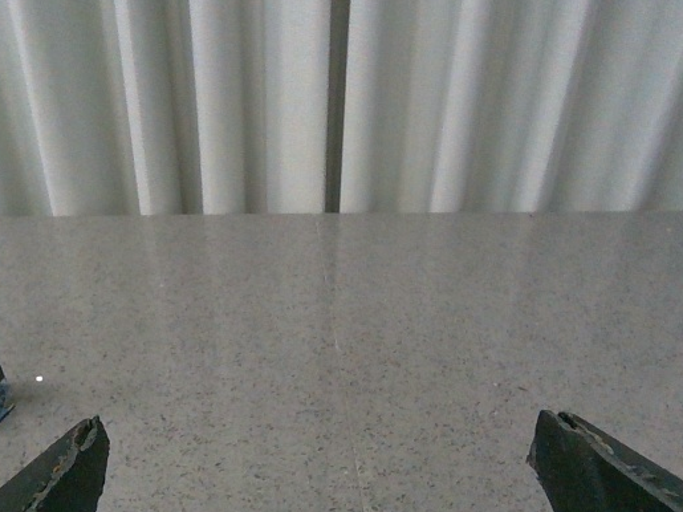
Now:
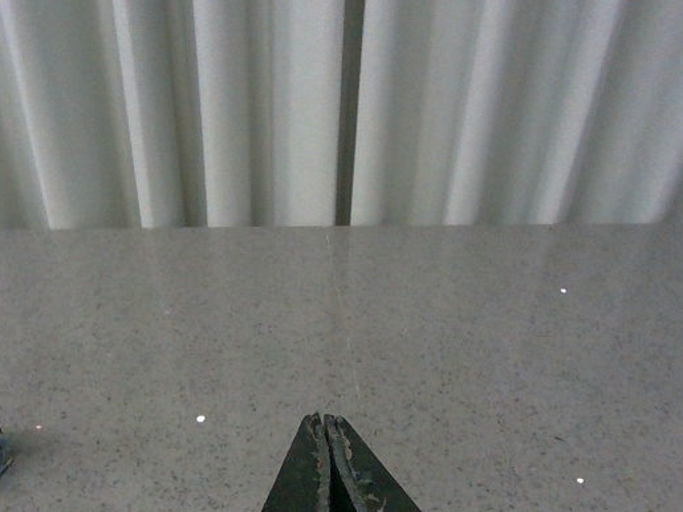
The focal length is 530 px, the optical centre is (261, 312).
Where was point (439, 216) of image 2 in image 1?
[424, 205]
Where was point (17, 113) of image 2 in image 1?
[24, 106]
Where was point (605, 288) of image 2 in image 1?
[578, 266]
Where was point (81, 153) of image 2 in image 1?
[83, 144]
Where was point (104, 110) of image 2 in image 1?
[105, 104]
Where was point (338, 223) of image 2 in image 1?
[328, 210]
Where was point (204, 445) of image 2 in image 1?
[192, 393]
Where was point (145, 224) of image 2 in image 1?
[143, 212]
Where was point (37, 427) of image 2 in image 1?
[38, 379]
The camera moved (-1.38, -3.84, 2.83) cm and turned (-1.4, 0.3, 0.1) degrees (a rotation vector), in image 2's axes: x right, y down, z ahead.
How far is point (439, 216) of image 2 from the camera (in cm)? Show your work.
Match in image 1: (424, 205)
Lens distortion: small
Without the rotation = (424, 205) rotated by (1.4, -0.3, -0.1) degrees = (422, 191)
Parallax in y = 191 - 216 = -25 px
Pixels from centre = 191 - 312 = -121 px
Depth = (focal length * move down - pixels from centre * move ahead) / parallax = (530 * (-3.84) - (-121) * 2.83) / (-25) = (-2035.2 - (-342.43)) / (-25) = -1692.77 / (-25) = 67.7 cm
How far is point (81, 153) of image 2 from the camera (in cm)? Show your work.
Match in image 1: (83, 144)
Lens distortion: small
Without the rotation = (83, 144) rotated by (1.4, -0.3, -0.1) degrees = (78, 130)
Parallax in y = 130 - 153 = -23 px
Pixels from centre = 130 - 312 = -182 px
Depth = (focal length * move down - pixels from centre * move ahead) / parallax = (530 * (-3.84) - (-182) * 2.83) / (-23) = (-2035.2 - (-515.06)) / (-23) = -1520.14 / (-23) = 66.1 cm
